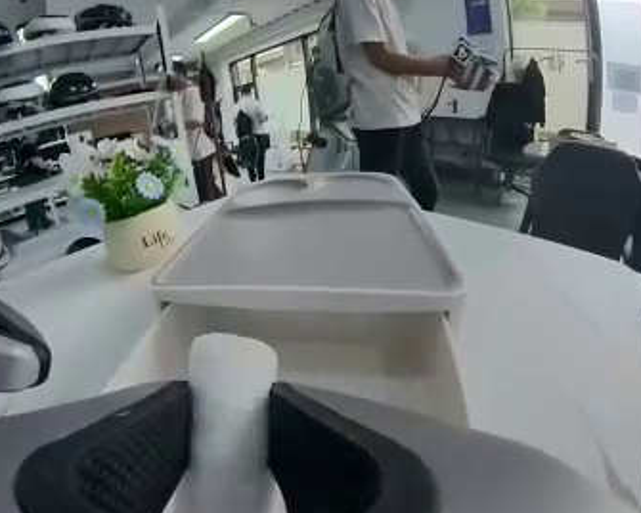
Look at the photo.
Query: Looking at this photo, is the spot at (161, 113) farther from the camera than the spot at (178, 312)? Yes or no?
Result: yes
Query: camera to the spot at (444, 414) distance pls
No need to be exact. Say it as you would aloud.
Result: fourteen centimetres
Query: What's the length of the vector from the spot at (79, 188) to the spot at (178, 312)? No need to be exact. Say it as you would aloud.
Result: twenty-two centimetres
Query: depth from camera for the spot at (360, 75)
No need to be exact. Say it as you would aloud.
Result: one hundred two centimetres
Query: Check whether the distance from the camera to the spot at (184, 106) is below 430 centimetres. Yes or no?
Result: yes
